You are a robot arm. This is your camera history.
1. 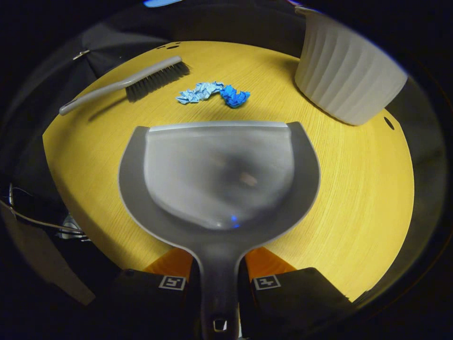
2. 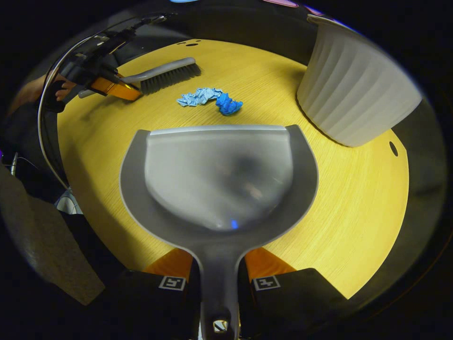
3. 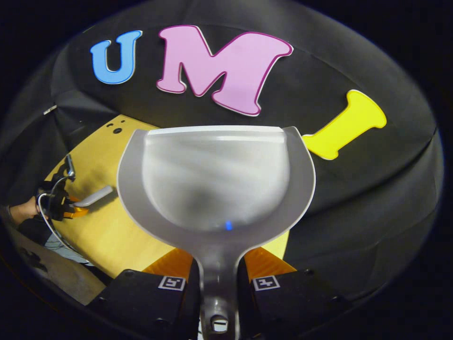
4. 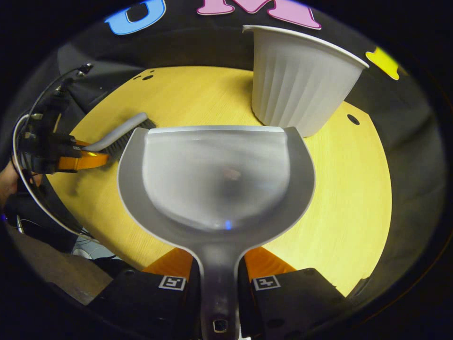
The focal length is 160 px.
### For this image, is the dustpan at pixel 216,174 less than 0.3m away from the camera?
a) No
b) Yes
b

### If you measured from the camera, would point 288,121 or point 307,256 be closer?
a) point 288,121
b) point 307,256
b

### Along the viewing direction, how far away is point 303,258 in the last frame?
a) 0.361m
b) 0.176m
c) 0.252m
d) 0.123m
b

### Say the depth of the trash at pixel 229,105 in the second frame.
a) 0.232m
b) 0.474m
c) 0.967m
a

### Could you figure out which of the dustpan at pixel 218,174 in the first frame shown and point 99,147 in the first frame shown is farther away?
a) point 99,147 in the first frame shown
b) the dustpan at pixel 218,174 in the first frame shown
a

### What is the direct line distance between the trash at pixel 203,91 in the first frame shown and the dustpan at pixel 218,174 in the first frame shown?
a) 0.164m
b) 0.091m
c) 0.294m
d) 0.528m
a

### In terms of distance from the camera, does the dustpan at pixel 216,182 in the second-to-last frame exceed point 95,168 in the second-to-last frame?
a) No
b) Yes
a

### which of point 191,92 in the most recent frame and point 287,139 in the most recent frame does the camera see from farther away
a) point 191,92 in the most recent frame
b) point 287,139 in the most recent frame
a

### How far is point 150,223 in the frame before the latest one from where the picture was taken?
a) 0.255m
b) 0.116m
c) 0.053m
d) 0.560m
b

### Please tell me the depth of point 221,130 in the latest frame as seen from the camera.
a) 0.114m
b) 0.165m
b

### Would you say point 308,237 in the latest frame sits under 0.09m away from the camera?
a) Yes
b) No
b

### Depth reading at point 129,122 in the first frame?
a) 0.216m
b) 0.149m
a

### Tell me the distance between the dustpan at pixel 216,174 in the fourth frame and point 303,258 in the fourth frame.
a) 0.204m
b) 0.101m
a

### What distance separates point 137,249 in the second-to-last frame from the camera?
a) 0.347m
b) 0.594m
a

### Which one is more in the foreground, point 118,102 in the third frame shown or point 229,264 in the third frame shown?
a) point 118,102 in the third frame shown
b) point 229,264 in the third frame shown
b

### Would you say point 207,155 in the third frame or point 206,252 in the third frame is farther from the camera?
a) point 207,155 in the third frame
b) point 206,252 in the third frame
a

